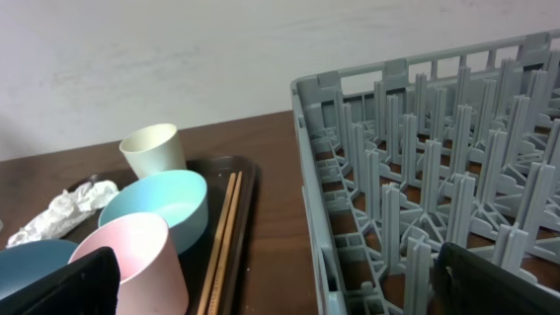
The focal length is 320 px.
Prompt: the depth at the spot at pixel (474,23)? Use a full sentence.
Response: Along the camera's viewing axis, the spot at pixel (474,23) is 54.1 cm out.

Prompt: Is the distance from the camera to the spot at pixel (187,15) greater than the distance to the spot at pixel (335,209)?
Response: Yep

Prompt: For this photo, is the spot at pixel (71,128) or the spot at pixel (144,245) closer to the camera? Use a full sentence.
Response: Of the spot at pixel (71,128) and the spot at pixel (144,245), the lower depth value goes to the spot at pixel (144,245).

Prompt: Please determine how far apart the spot at pixel (226,258) and the spot at pixel (71,128) are. Use a full sentence.
Response: distance from the spot at pixel (226,258) to the spot at pixel (71,128) is roughly 51.5 cm

Prompt: Is the spot at pixel (291,72) or the spot at pixel (226,258) the nearer one? Use a full sentence.
Response: Of the spot at pixel (291,72) and the spot at pixel (226,258), the lower depth value goes to the spot at pixel (226,258).

Prompt: Distance between the spot at pixel (144,245) and the spot at pixel (474,23) please
Use a full sentence.
Response: The estimated distance from the spot at pixel (474,23) to the spot at pixel (144,245) is 59.9 cm.

